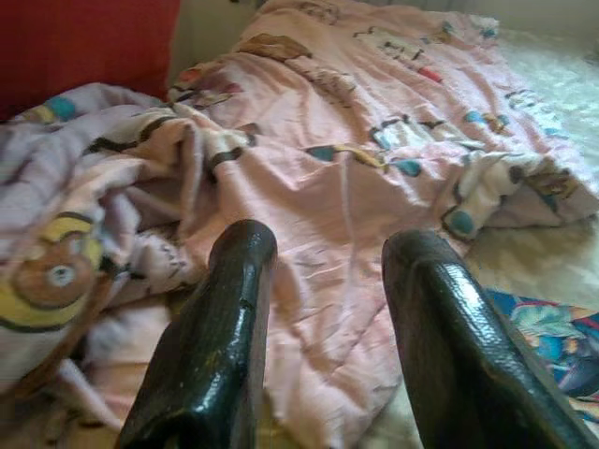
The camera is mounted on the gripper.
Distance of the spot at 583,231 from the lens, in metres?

Looks like 0.462 m.

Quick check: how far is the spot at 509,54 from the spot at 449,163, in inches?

Somewhere around 30.8 in.

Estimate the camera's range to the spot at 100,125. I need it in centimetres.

Around 38.6 cm.

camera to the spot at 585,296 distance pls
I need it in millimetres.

I'd say 380 mm.

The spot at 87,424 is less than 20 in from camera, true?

Yes

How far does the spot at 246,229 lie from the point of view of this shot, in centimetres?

About 9.7 cm.

